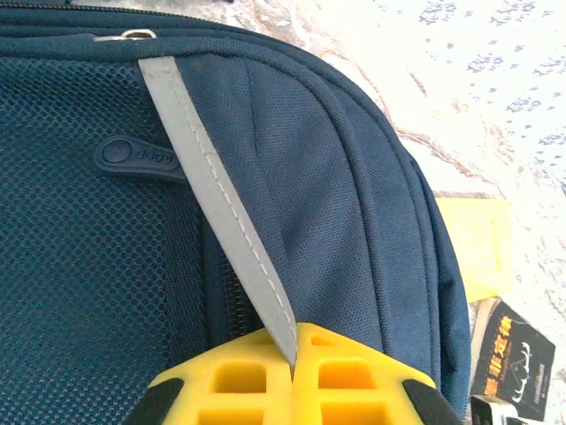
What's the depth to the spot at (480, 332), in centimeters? 49.5 cm
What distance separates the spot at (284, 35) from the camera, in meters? 0.364 m
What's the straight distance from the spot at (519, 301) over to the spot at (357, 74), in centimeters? 46.8 cm
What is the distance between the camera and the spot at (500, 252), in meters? 0.535 m
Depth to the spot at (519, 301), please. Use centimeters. 57.6 cm
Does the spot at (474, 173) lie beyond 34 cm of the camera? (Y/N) Y
